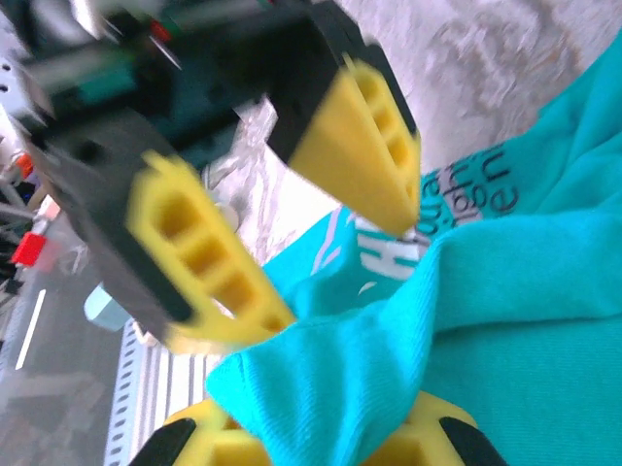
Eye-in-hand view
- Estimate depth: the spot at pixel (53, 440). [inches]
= 15.9
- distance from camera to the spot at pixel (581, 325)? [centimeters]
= 12.9
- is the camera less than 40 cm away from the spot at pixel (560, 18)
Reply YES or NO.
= YES
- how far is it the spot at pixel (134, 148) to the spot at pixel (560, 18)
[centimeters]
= 27.0
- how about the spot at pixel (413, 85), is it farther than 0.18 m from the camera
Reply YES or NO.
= YES
